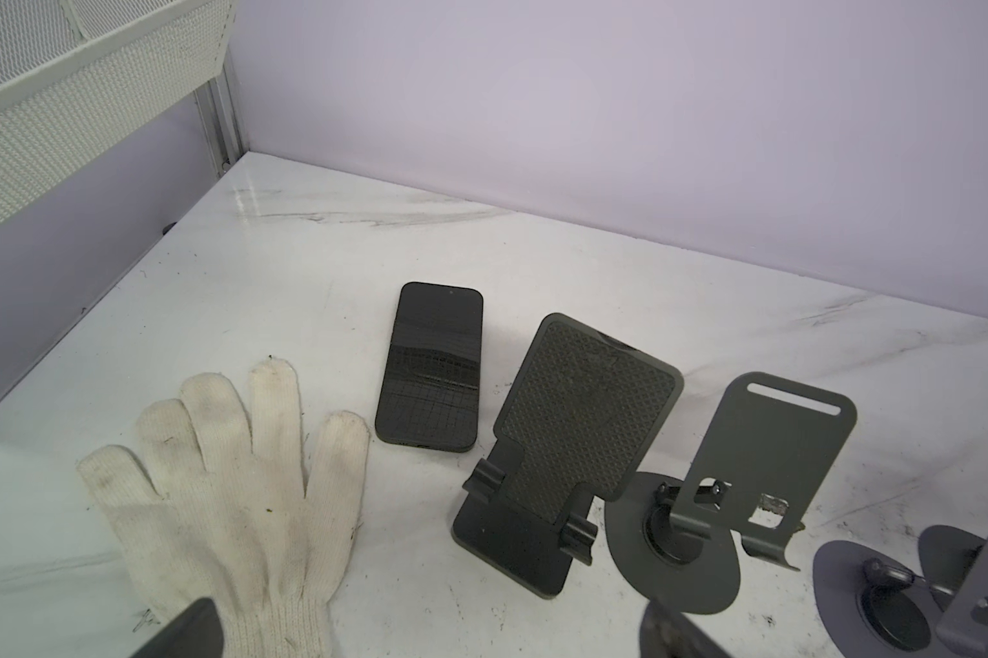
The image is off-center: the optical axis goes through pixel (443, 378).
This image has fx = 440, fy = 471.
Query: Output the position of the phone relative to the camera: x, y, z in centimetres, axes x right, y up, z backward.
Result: (-0.5, -0.5, -33.0)
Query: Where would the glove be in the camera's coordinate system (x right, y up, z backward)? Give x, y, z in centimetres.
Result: (-12.2, -8.3, -24.8)
